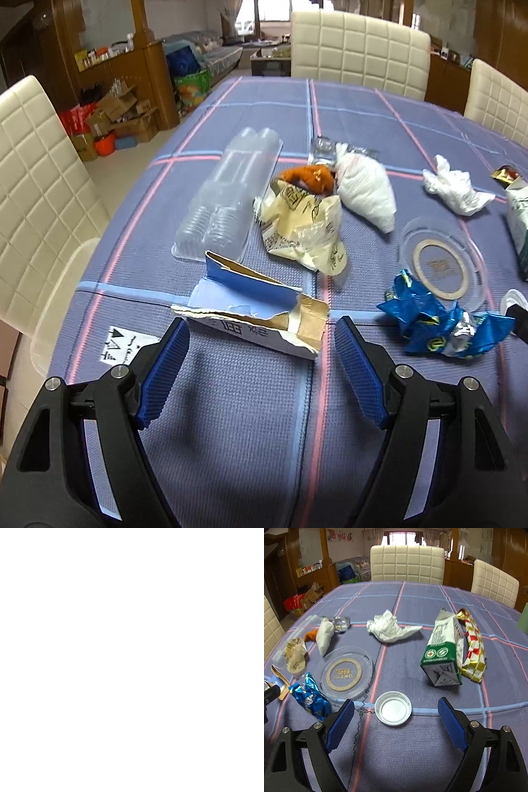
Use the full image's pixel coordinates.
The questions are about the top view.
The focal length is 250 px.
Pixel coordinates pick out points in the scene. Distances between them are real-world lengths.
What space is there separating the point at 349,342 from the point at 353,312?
0.05 m

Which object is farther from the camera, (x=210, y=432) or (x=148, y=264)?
(x=148, y=264)

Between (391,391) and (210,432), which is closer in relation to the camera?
(391,391)

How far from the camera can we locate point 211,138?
27.1 centimetres

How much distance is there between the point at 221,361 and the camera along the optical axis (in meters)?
0.13

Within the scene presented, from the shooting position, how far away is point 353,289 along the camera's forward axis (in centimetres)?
15.5

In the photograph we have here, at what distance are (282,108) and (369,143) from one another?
14.4 centimetres

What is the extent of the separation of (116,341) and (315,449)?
0.14 metres

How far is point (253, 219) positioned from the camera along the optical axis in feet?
0.62

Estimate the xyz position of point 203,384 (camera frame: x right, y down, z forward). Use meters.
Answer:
(-0.033, 0.066, 0.124)

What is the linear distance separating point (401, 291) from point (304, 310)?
6.3 cm

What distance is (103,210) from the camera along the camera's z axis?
1.764 feet

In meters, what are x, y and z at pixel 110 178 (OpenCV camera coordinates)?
(-1.172, -0.656, 1.571)

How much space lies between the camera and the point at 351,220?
18.9 cm

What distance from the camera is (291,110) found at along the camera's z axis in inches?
12.45

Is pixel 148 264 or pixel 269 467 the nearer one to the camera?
pixel 269 467

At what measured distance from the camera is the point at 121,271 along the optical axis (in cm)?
16.7
